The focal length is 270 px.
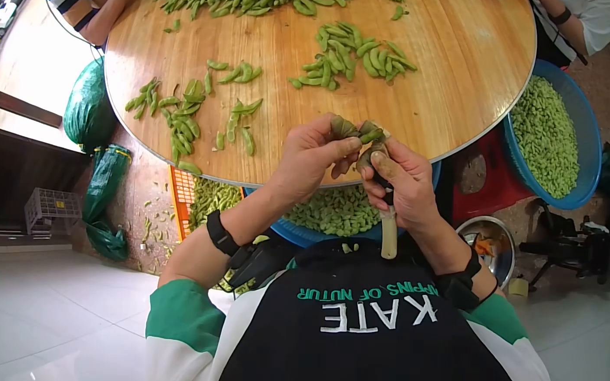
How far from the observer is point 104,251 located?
1.208 m

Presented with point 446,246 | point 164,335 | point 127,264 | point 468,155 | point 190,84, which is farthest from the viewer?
point 127,264

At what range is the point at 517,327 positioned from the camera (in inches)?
8.70

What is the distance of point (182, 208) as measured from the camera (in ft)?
3.380

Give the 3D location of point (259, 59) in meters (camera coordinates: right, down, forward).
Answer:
(-0.082, -0.230, 0.429)

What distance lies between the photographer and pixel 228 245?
32.5 cm

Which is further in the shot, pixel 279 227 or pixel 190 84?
pixel 279 227

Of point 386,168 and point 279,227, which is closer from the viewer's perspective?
point 386,168

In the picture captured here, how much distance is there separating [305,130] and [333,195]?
1.013 feet

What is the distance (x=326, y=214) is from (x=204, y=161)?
28.6 centimetres

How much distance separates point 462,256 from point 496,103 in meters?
0.282

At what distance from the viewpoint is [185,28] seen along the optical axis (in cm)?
46.1

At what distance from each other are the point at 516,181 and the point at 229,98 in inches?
29.04

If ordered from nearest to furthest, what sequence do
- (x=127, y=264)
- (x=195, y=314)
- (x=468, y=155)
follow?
1. (x=195, y=314)
2. (x=468, y=155)
3. (x=127, y=264)

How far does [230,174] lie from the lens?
1.361 feet

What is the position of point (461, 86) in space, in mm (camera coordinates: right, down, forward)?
(268, -179, 379)

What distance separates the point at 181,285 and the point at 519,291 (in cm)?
136.8

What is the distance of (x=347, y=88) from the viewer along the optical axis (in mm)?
402

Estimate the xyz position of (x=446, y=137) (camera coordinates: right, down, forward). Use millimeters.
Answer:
(221, -84, 372)

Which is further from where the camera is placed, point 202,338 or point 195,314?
point 195,314

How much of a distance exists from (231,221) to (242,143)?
0.148 metres

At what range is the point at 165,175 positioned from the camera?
1305 millimetres

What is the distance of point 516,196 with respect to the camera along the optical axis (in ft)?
2.097
